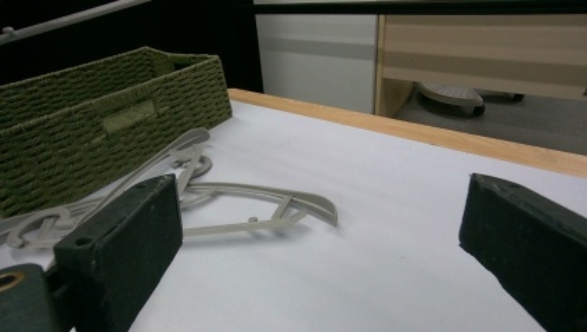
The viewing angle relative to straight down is 56°.
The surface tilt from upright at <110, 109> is 1°.
